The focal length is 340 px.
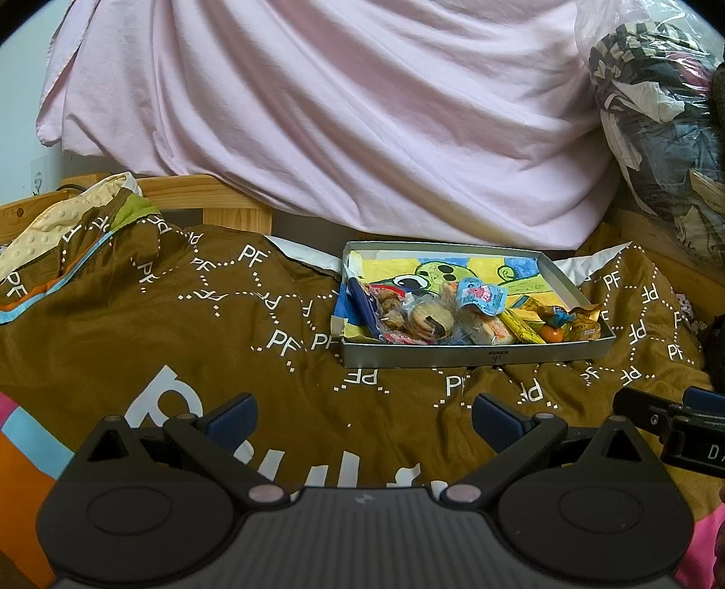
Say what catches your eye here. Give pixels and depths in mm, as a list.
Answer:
- brown blanket [181, 326]: 265 mm
- shallow tray [476, 355]: 341 mm

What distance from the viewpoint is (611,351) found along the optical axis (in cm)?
37.2

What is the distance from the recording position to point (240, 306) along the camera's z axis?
0.34 meters

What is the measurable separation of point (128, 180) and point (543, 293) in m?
0.65

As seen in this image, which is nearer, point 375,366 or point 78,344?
point 78,344

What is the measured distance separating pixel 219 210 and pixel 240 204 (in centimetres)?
3.7

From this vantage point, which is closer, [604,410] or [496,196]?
[604,410]

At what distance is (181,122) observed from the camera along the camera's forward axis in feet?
1.39

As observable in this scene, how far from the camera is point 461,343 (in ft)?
1.18

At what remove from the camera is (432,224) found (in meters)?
0.52

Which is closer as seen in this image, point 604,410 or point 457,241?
point 604,410

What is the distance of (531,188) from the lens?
53.0cm

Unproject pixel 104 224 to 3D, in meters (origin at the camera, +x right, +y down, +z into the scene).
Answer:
(-0.297, -0.103, 0.288)

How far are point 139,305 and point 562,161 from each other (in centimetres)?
73.4

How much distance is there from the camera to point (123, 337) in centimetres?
22.3

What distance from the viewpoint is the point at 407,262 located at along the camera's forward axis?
20.99 inches

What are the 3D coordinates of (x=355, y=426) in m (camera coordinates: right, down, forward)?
(-0.008, 0.093, 0.268)

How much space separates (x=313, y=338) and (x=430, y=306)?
13.8 cm
